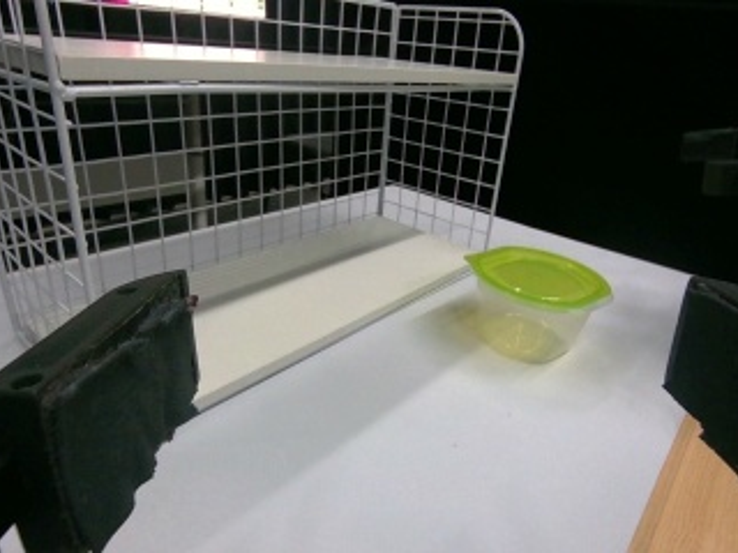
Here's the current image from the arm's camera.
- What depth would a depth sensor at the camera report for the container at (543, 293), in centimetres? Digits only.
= 36.6
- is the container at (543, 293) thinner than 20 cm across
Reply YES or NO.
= YES
